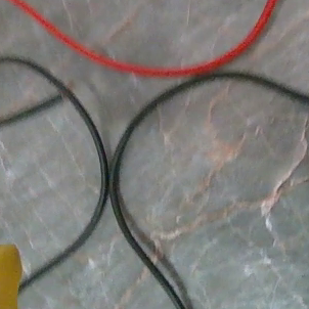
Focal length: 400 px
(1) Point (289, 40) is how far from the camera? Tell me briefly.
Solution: About 15.0 cm from the camera.
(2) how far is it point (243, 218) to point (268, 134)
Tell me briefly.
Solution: Around 3.5 cm.
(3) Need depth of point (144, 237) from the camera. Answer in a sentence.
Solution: Its depth is about 17.6 cm.
